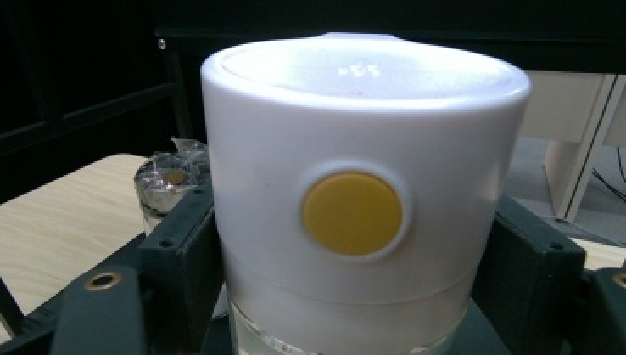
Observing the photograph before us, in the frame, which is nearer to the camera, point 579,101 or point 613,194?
point 579,101

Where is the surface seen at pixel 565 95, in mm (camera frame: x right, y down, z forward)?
(868, -280, 1277)

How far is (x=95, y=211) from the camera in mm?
402

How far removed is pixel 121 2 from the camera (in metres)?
1.166

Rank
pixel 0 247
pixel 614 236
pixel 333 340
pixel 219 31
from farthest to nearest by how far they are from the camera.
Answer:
pixel 614 236 → pixel 0 247 → pixel 219 31 → pixel 333 340

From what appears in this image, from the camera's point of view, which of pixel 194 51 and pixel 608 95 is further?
pixel 608 95

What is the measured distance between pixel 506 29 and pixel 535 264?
8.14 inches

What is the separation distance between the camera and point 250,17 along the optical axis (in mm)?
283

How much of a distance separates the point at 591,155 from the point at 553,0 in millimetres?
1400

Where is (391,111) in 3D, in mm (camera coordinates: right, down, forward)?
(9, -7, 41)

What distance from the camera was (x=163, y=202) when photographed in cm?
20.7

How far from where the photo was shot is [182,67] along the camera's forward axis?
34.8cm

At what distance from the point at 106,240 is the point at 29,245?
0.073 meters

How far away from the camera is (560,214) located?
1.466m

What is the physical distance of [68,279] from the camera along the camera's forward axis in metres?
0.308

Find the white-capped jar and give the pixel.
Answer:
(355,206)

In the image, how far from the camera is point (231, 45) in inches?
11.87

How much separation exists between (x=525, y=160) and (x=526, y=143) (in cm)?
23.9
